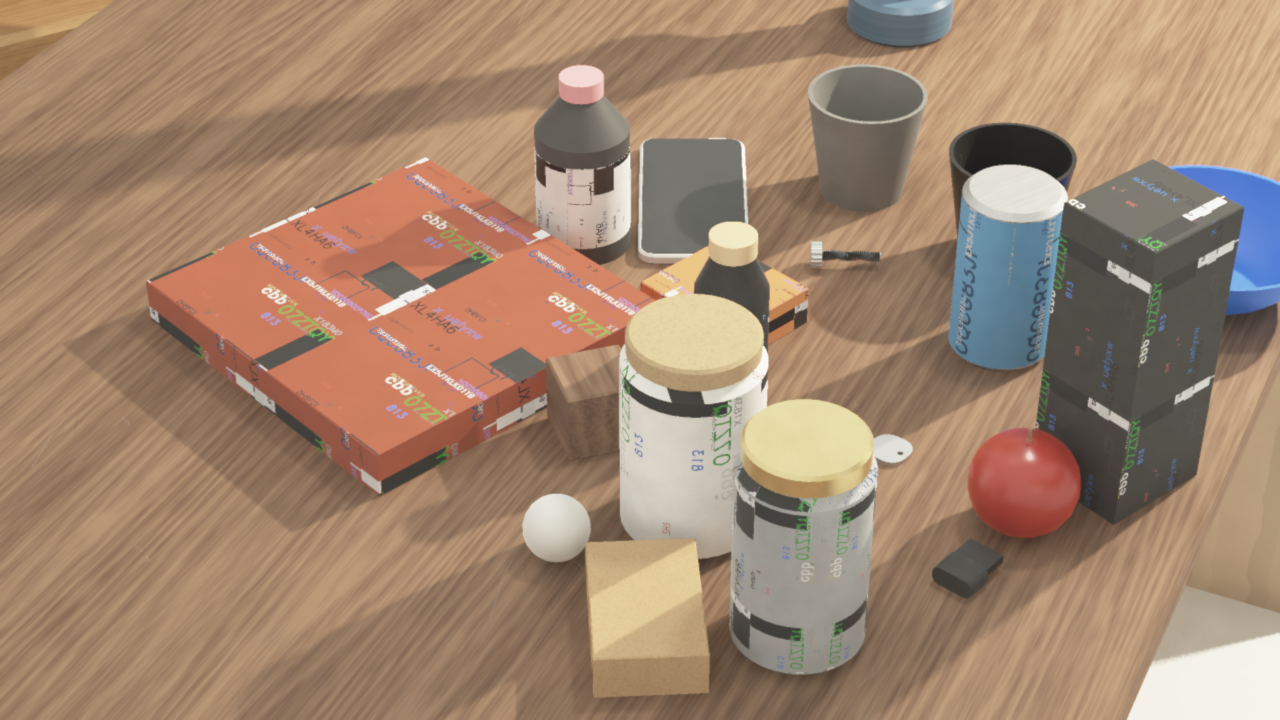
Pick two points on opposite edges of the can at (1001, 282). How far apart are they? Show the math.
True span ≈ 13.3 cm
Edge pixels: (989, 369), (1019, 166)
Span in the image = sqrt((1019 - 989)^2 + (369 - 166)^2) = 205 px
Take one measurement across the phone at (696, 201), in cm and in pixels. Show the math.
True span ≈ 7.7 cm
Edge pixels: (639, 201), (746, 201)
Span in the image = 746 - 639 = 107 px
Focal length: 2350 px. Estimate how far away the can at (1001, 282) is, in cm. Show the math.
Distance = focal length * true span / span in the image = 2350 * 13.3 / 205 = 152.5 cm
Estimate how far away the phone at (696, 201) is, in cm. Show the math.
Distance = focal length * true span / span in the image = 2350 * 7.7 / 107 = 169.1 cm
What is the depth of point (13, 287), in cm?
161.2
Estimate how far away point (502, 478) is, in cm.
144.4
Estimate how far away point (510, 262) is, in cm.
157.9
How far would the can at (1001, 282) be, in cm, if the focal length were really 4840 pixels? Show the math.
Distance = focal length * true span / span in the image = 4840 * 13.3 / 205 = 314.0 cm
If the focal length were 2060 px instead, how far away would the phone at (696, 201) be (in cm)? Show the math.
Distance = focal length * true span / span in the image = 2060 * 7.7 / 107 = 148.2 cm
